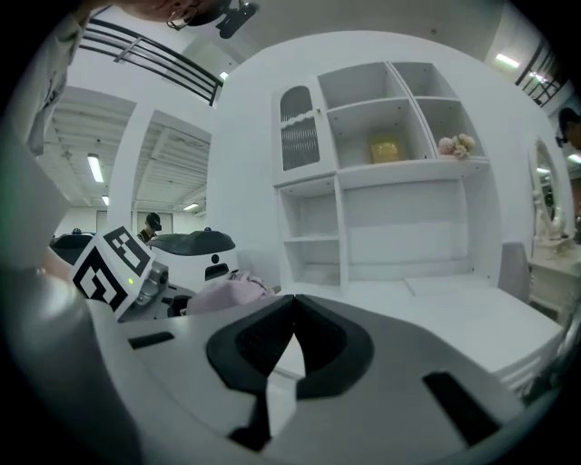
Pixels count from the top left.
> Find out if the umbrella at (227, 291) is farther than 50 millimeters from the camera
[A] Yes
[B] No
[A]
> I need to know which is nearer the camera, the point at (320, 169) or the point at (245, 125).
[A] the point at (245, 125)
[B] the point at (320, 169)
[B]
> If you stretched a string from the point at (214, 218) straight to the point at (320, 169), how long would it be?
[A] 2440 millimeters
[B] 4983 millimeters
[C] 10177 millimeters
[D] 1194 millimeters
[D]
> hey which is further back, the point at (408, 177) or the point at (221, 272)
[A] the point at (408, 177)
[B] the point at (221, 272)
[B]
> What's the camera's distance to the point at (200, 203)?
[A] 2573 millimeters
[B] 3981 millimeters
[B]
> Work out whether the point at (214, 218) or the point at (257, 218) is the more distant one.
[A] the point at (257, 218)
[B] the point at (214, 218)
[B]
